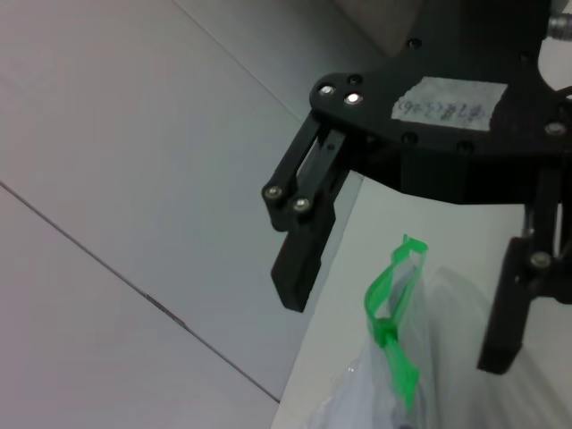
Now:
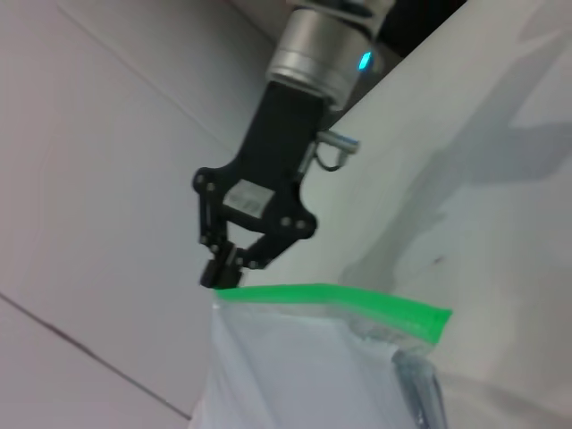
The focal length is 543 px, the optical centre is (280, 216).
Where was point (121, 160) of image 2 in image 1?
[214, 139]
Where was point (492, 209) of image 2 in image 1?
out of view
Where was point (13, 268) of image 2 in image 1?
[115, 238]
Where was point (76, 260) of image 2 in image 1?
[172, 235]
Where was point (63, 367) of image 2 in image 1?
[159, 339]
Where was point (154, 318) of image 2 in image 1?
[243, 298]
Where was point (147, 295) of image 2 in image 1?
[236, 274]
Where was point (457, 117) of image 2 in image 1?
out of view
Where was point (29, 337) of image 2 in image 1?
[128, 306]
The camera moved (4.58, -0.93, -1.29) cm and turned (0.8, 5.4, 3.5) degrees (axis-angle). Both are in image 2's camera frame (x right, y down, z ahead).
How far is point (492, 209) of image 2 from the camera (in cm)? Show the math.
Match in image 1: out of view, so can't triangulate
Depth ≈ 36.0 cm
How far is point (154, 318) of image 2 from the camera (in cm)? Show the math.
Match in image 1: (243, 298)
Lens distortion: small
Corrected for the turn = (243, 298) rotated by (-0.8, -5.4, -3.5) degrees = (196, 310)
Shift in x = 196 - 154 = 42 px
Pixels from centre = 196 - 280 = -84 px
Depth = (focal length · move right - pixels from centre · move ahead) / shift = (543 · 4.58 - (-84) · (-1.29)) / 42 = (2486.94 - 108.36) / 42 = 2378.58 / 42 = 56.6 cm
